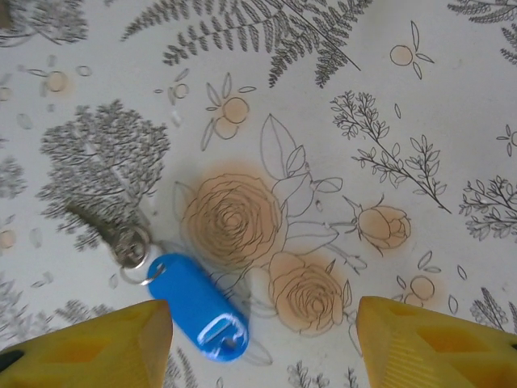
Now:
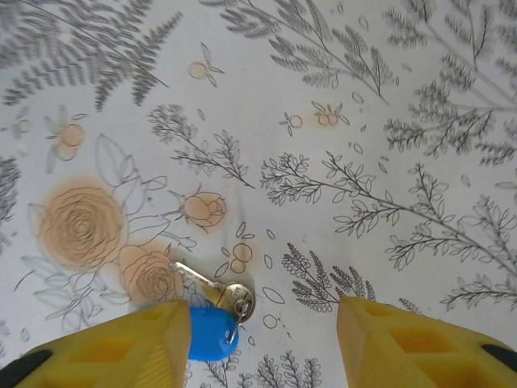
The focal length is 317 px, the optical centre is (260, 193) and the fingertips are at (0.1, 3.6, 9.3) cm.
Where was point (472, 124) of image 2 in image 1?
out of view
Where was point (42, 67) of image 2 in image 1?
[212, 25]
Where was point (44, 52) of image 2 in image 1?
[217, 8]
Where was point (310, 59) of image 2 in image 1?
out of view
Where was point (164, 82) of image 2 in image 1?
[356, 63]
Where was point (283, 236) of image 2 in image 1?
[478, 278]
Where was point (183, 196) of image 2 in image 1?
[360, 207]
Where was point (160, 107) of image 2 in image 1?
[347, 94]
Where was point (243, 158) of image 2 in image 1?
[442, 174]
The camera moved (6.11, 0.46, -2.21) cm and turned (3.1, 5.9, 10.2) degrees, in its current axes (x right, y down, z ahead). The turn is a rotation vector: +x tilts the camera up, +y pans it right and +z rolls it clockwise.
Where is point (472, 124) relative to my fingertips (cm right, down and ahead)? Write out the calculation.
Match in image 1: out of view, so can't triangulate
Estimated depth ~ 14.3 cm
Right of the camera ~ 9.7 cm
Down from the camera ~ -3.2 cm
From the fingertips = (right, down, depth) - fingertips = (9.7, -3.2, 14.3) - (0.1, 3.6, 9.3) = (9.6, -6.8, 5.0) cm
Between the fingers? no
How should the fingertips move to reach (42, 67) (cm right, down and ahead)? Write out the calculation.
Match in image 1: (212, 25)
Lens distortion: small
Without the rotation = (212, 25) rotated by (-3.1, -5.9, -10.2) degrees = (152, 56)
Disparity in x = 152 - 42 = 110 px
Pixels from centre = 152 - 260 = -108 px
Depth = (focal length * move right - pixels from centre * move ahead) / disparity = (317 * 6.11 - (-108) * (-2.21)) / 110 = (1936.87 - 238.68) / 110 = 1698.19 / 110 = 15.4 cm
Right of the camera ~ -10.8 cm
Down from the camera ~ -6.3 cm
From the fingertips = (right, down, depth) - fingertips = (-10.8, -6.3, 15.4) - (0.1, 3.6, 9.3) = (-10.9, -9.9, 6.1) cm
Between the fingers? no
